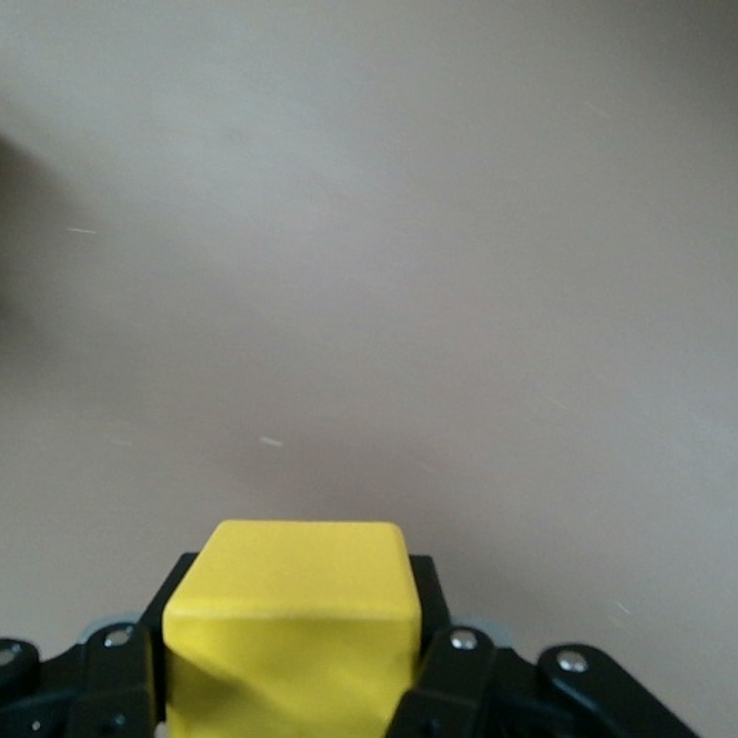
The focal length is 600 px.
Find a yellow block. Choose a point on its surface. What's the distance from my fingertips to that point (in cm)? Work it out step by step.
Where the fingertips would meet: pixel (310, 588), depth: about 16.4 cm
Yellow block: pixel (288, 623), depth: about 11.1 cm
Forward = object depth - fingertip depth = 11.1 - 16.4 = -5.3 cm
Right of the fingertips: about -0.1 cm
Down from the fingertips: about -1.2 cm
Straight-line distance = sqrt(forward^2 + right^2 + down^2) = sqrt((-5.3)^2 + (-0.1)^2 + (-1.2)^2) = 5.4 cm
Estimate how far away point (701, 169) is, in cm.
37.5
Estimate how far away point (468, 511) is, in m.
0.40
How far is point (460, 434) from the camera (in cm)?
39.5
